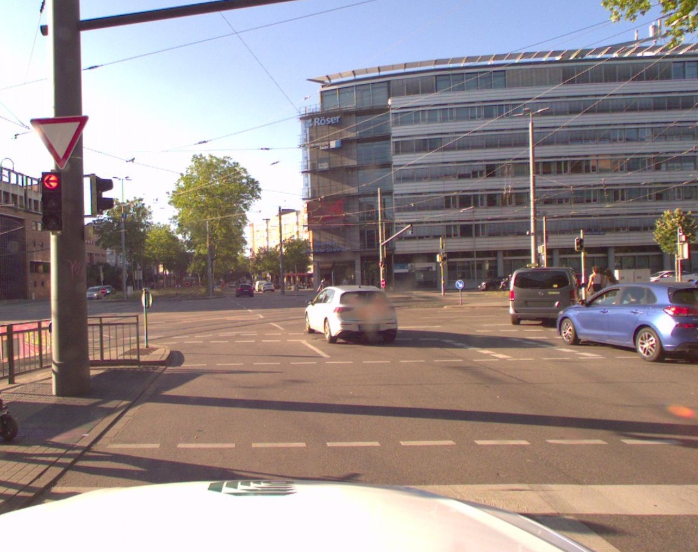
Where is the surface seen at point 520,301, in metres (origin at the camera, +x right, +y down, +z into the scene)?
(5.07, 0.79, 17.80)

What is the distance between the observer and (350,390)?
25.1ft

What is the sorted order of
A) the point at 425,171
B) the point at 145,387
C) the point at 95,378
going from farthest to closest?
the point at 425,171
the point at 95,378
the point at 145,387

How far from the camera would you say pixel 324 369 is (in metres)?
9.40

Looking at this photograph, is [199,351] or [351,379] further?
[199,351]

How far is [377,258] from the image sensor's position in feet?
227

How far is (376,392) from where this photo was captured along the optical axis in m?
7.41

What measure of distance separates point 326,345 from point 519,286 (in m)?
7.60

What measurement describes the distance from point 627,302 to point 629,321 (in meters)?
0.56

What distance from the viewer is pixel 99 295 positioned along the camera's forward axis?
61977mm

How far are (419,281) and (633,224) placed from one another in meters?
22.9

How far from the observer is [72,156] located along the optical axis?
6.79 metres

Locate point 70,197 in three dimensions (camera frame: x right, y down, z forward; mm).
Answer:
(-3976, -1117, 6903)

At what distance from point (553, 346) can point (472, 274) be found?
169 feet

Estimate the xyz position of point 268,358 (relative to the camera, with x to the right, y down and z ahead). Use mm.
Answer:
(-1723, 1659, 10671)

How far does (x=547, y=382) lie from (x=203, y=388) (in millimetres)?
5129

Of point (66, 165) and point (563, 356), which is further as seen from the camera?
point (563, 356)

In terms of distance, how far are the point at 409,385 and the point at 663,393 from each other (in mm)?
3264

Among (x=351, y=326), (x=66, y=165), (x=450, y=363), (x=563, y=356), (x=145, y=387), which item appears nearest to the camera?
(x=66, y=165)

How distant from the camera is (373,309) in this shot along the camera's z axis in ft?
42.0

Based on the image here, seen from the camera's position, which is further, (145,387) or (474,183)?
(474,183)

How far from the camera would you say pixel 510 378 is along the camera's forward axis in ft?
29.2

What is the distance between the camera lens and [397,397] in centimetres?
718
